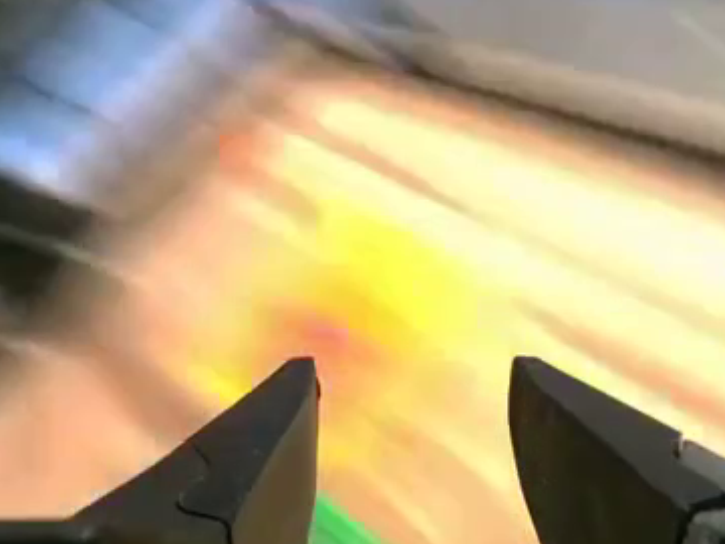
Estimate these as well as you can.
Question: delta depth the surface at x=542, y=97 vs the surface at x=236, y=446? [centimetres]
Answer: 41.5

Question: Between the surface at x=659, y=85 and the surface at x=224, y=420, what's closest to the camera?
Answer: surface at x=224, y=420

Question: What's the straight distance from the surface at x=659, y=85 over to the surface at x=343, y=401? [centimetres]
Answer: 32.8

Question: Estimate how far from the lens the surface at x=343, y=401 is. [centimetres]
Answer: 41.3

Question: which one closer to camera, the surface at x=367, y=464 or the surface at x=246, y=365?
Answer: surface at x=367, y=464

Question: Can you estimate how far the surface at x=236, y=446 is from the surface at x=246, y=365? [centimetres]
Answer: 40.5

